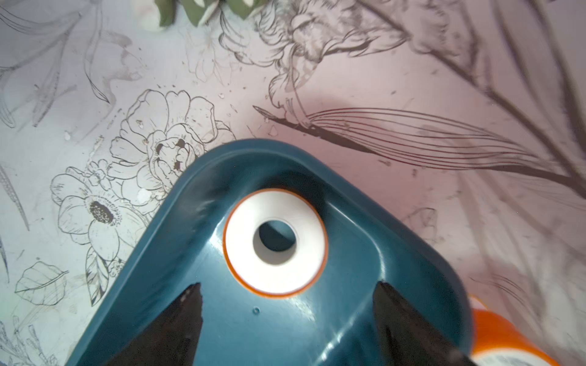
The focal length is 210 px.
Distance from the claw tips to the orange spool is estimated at 125 millimetres.
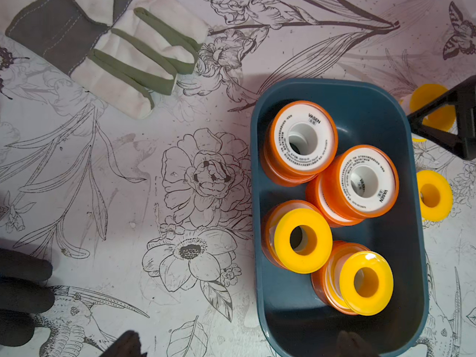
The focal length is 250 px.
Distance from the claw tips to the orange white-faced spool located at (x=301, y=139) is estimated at 229 millimetres.
